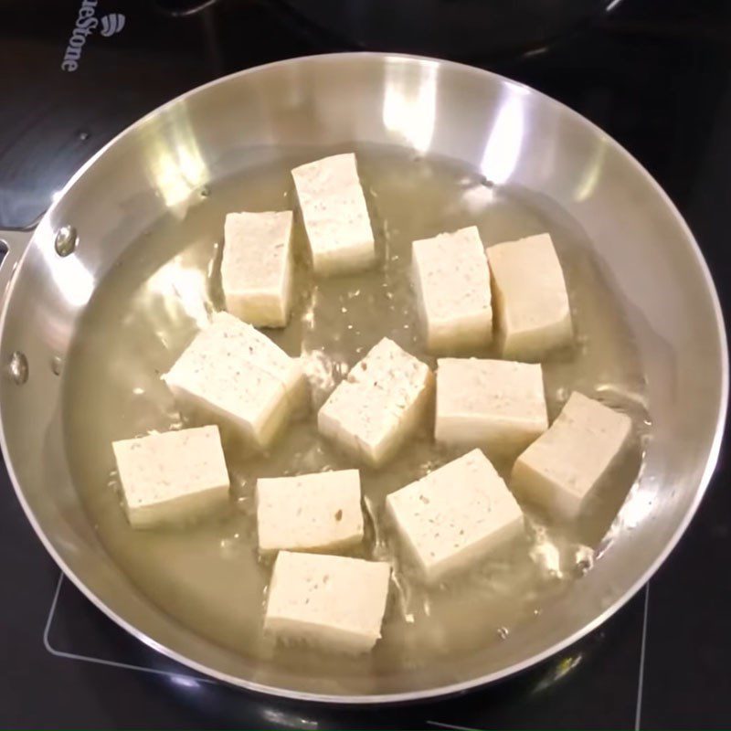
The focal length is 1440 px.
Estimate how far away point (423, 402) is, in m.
0.56
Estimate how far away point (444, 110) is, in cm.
61.5
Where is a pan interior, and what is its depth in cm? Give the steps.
Pixel: (332, 344)
Edges: (67, 412), (642, 407)
Span in the image = √((642 − 67)² + (412 − 407)²) = 575 px
Real span ≈ 22.9 cm
Distance from the camera = focal length × real span ÷ span in the image = 1440 × 22.9 ÷ 575 = 57.3 cm
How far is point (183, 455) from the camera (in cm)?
53.7
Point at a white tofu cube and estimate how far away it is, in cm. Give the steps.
Pixel: (238, 378)
Edges: (186, 349), (291, 409)
Span in the image = √((291 − 186)² + (409 − 349)²) = 121 px
Real span ≈ 4.6 cm
Distance from the camera = focal length × real span ÷ span in the image = 1440 × 4.6 ÷ 121 = 54.7 cm
